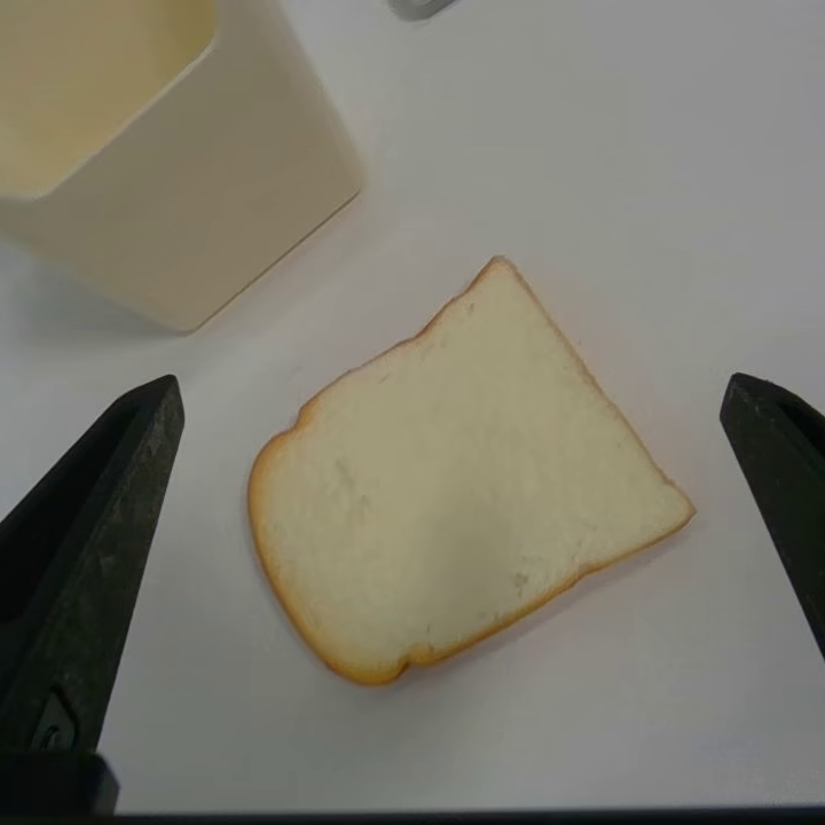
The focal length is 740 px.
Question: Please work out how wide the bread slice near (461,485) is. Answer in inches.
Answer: Around 5.2 inches, I'd say.

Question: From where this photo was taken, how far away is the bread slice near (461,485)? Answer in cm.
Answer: Maybe 25.0 centimeters.

